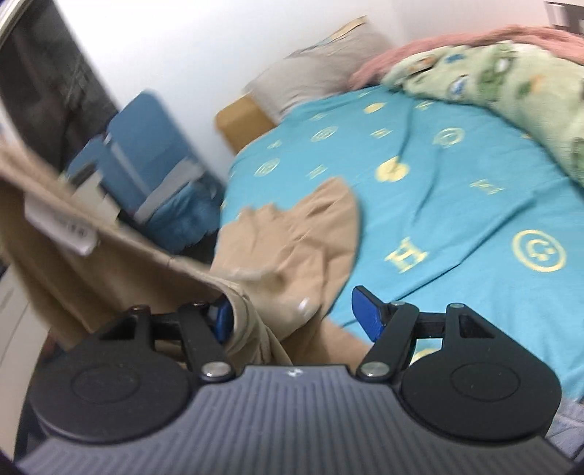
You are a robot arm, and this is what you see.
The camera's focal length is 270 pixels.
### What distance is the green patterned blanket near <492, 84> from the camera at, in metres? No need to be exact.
0.42 metres

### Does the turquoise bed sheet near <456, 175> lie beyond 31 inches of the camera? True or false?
False

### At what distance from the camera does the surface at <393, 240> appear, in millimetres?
389 millimetres

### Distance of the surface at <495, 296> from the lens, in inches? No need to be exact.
10 inches

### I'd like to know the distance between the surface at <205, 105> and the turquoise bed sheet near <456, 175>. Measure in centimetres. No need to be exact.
125 centimetres

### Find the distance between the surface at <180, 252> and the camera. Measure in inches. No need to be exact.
48 inches

